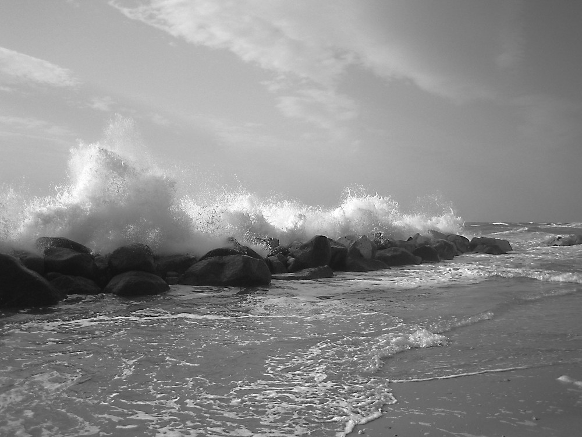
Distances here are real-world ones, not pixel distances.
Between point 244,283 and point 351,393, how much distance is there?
17.6ft

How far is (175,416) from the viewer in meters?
2.98

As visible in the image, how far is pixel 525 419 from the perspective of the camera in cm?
291

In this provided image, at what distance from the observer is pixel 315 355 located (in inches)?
168

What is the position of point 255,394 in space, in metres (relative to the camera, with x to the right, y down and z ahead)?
(-0.27, 1.34, 3.36)

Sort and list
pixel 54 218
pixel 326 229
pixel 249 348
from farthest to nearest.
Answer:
1. pixel 326 229
2. pixel 54 218
3. pixel 249 348

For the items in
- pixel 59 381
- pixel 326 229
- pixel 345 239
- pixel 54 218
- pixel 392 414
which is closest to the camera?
pixel 392 414

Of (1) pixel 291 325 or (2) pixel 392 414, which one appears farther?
(1) pixel 291 325

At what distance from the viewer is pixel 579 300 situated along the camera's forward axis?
23.7 ft

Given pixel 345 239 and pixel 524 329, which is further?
pixel 345 239

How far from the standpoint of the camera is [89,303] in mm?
6816

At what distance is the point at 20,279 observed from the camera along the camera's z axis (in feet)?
21.6

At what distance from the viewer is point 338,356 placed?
14.0ft

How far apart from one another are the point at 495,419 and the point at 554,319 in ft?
11.9

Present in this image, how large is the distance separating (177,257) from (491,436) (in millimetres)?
7802

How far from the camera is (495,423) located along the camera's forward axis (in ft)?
9.33

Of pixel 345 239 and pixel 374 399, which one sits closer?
pixel 374 399

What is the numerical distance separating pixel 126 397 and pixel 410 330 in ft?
10.8

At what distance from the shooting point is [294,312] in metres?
6.30

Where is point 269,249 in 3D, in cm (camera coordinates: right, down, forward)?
(-59, 84, 1216)

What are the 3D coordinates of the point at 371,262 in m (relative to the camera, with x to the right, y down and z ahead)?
(2.21, 1.20, 12.08)

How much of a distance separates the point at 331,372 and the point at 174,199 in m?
8.18

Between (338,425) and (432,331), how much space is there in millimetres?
2724
